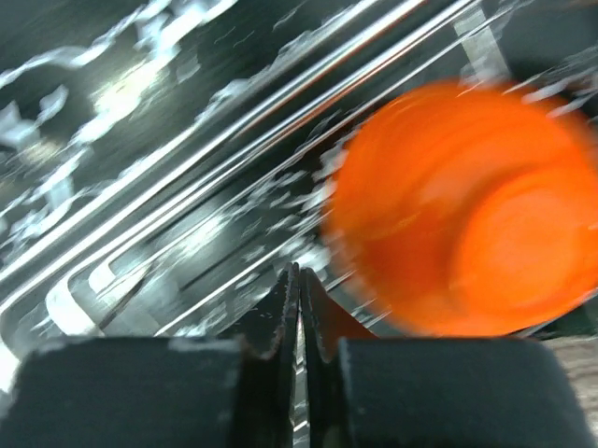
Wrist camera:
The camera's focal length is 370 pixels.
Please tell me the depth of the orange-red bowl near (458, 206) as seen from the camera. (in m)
about 0.110 m
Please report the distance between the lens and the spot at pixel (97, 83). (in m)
about 0.163 m
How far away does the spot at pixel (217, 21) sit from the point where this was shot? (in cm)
about 16.3 cm
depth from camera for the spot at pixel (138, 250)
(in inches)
about 7.3 in
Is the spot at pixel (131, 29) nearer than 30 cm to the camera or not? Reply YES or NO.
YES
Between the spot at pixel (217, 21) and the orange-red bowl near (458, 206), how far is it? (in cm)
about 13.2 cm
